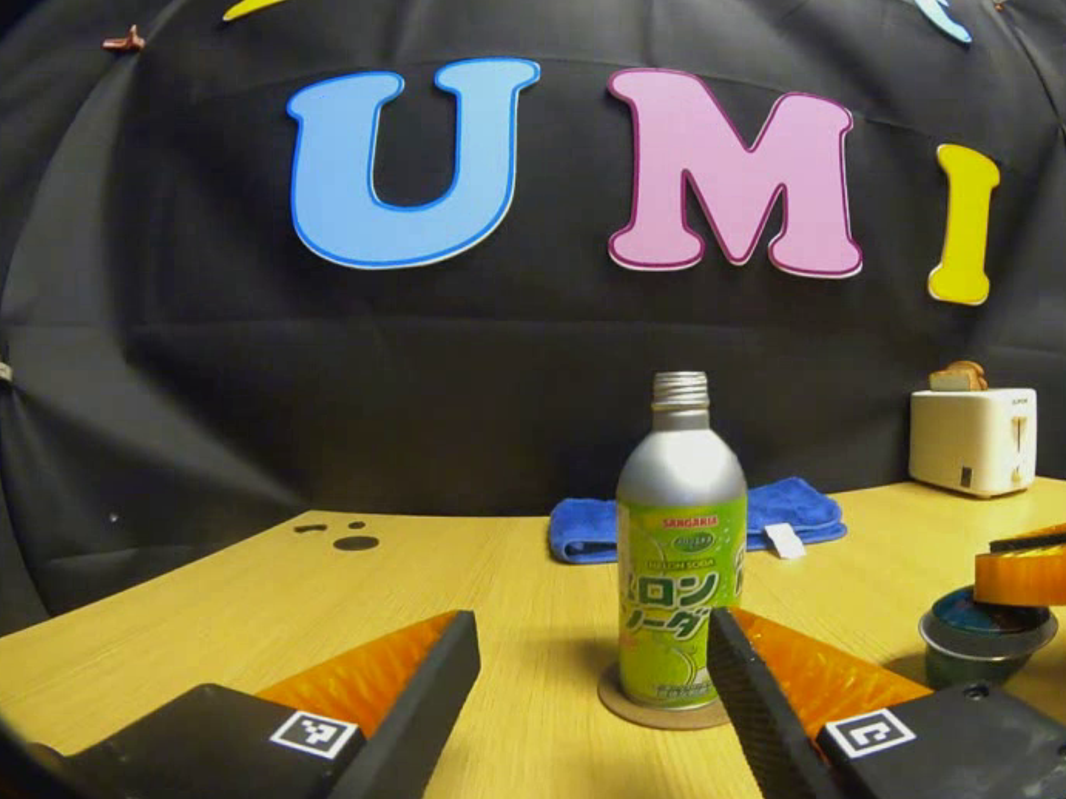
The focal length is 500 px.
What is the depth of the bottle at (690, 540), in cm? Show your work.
Physical span ≈ 5.0 cm
Opposite edges: (617, 540), (744, 540)
Span in pixels = 744 - 617 = 127 px
Distance from the camera = focal length × physical span / span in pixels = 500 × 5.0 / 127 = 19.7 cm
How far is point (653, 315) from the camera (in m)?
0.495
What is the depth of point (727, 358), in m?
0.520
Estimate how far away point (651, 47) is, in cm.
42.7
